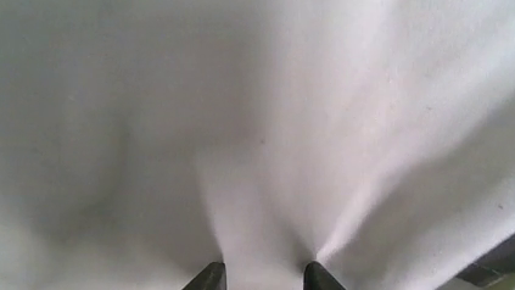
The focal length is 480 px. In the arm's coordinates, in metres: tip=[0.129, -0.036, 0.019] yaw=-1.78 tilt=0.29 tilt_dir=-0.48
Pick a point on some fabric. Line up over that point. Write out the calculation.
Fabric: at (363, 94)
Where the gripper would land: (265, 272)
Gap right in the image ≈ 0.021 m
Gap up in the image ≈ 0.061 m
Image right, in the arm's axes = (cos(yaw), sin(yaw)) = (cos(-1.78), sin(-1.78)) = (-0.208, -0.978)
Image up, in the arm's axes = (-sin(yaw), cos(yaw)) = (0.978, -0.208)
Move = gap right × image right + gap up × image up = 0.021 × (-0.208, -0.978) + 0.061 × (0.978, -0.208) = (0.055, -0.033) m
New position = tip + move = (0.129, -0.036) + (0.055, -0.033) = (0.184, -0.069) m
Length of the move = √(0.055² + (-0.033)²) = 0.064 m
Already lined up (within 0.02 m)? 0.064 ≥ 0.02, so no
